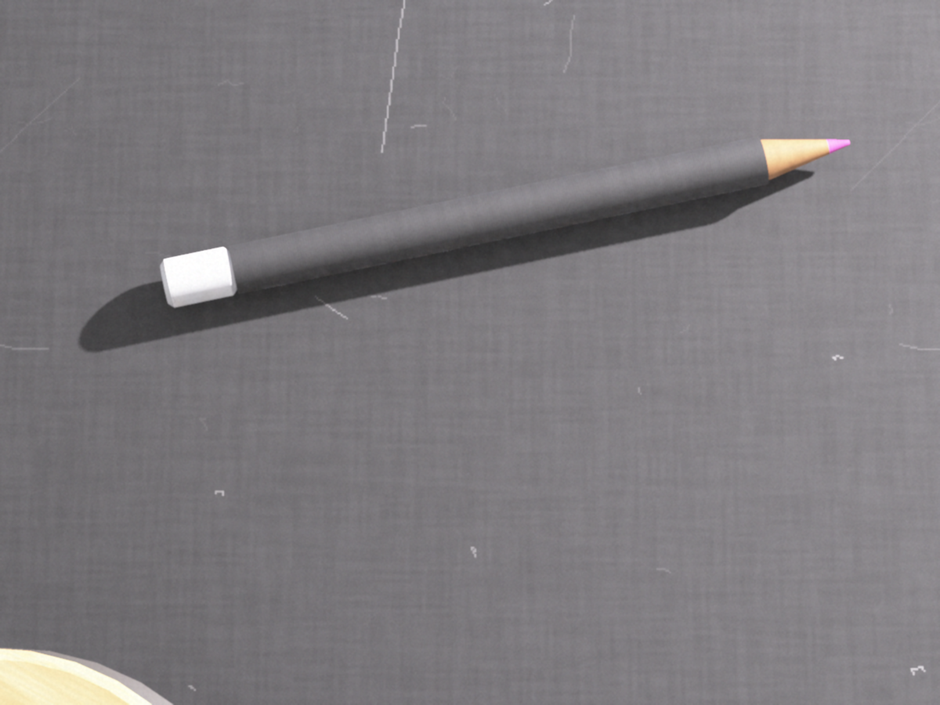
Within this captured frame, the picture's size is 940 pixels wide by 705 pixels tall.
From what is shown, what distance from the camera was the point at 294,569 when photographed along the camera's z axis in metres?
0.631

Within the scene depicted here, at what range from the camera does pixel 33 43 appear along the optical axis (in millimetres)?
661

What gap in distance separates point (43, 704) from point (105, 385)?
14.6cm

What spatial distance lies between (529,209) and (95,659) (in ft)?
0.393

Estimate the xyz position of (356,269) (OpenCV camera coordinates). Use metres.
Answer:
(-0.022, -0.016, 0.648)

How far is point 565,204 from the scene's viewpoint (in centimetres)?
64.2

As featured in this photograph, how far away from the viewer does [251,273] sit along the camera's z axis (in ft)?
2.095

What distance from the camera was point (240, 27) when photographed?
66.2 cm

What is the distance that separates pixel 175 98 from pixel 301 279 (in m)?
0.047

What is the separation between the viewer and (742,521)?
634 mm

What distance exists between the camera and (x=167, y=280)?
638 millimetres

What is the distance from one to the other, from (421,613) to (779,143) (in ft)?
0.379

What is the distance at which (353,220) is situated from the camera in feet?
2.111

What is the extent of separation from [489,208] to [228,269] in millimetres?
52

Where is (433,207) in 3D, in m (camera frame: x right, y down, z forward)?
(-0.007, -0.028, 0.642)

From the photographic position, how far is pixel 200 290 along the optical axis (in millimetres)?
639

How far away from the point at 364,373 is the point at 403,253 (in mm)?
24

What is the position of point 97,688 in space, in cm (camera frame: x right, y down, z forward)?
(-5.7, 5.1, 50.4)
